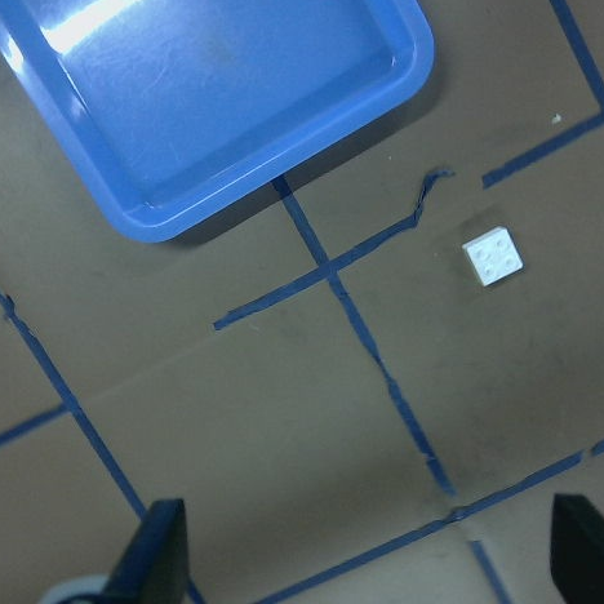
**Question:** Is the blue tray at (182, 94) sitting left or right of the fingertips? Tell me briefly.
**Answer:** Left for the blue tray.

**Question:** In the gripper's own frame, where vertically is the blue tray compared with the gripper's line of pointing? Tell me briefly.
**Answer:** 174 mm up relative to the gripper axis.

